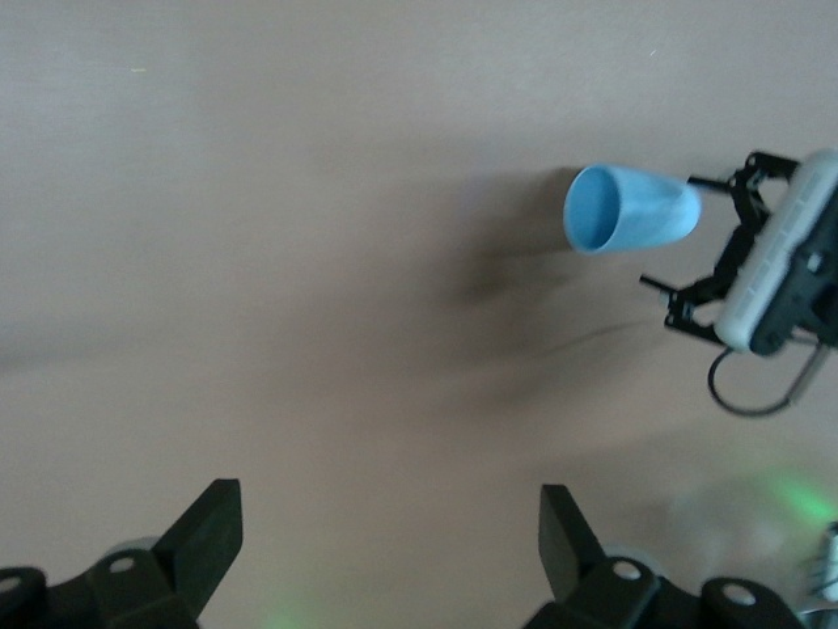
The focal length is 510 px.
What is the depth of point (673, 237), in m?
0.464
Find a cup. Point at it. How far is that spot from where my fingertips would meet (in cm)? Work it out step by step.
Where the fingertips would meet: pixel (391, 512), depth ≈ 16.4 cm
Cup: pixel (621, 209), depth ≈ 41.0 cm
Ahead = object depth - fingertip depth = 41.0 - 16.4 = 24.6 cm
Right of the fingertips ≈ 17.1 cm
Down from the fingertips ≈ -15.2 cm
Total distance = √(ahead² + right² + down²) = √(24.6² + 17.1² + (-15.2)²) = 33.6 cm
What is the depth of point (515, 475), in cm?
59.5
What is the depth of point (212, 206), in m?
0.410
